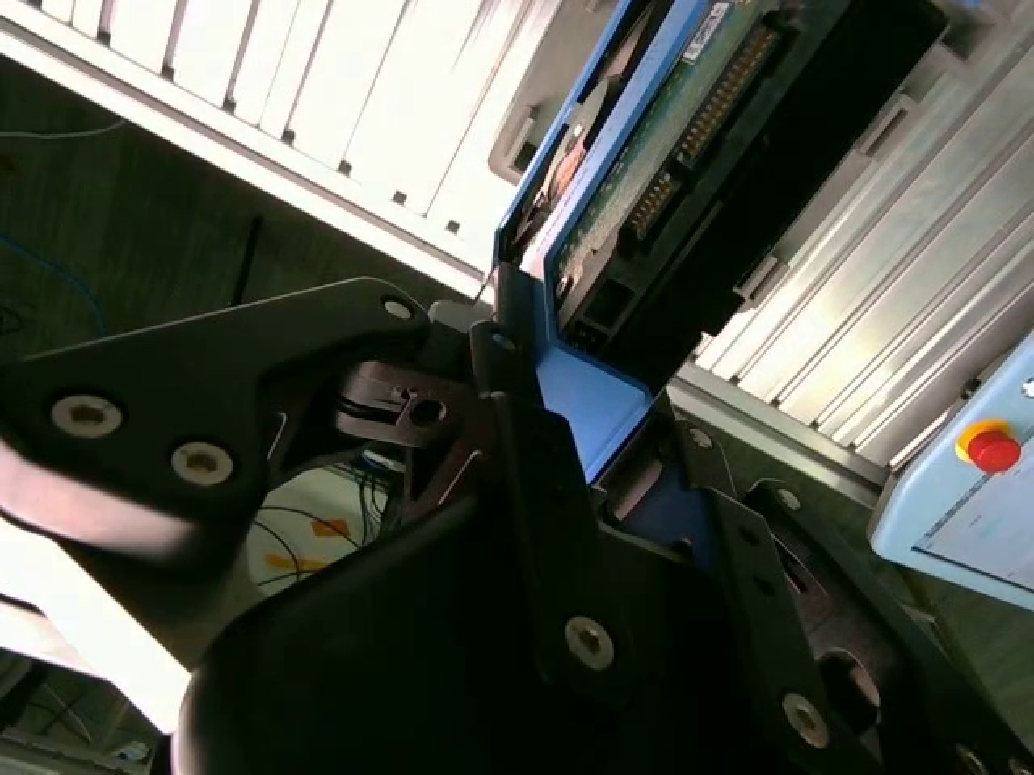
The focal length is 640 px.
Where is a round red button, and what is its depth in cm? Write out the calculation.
Position in the image: (991, 444)
Edge pixels: (974, 423), (1002, 473)
Size in pixels = √((1002 − 974)² + (473 − 423)²) = 57 px
Real size ≈ 3.8 cm
Distance from the camera = focal length × real size / size in pixels = 640 × 3.8 / 57 = 42.7 cm
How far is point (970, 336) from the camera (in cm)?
45.4
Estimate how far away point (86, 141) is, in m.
1.219
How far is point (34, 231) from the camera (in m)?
1.323
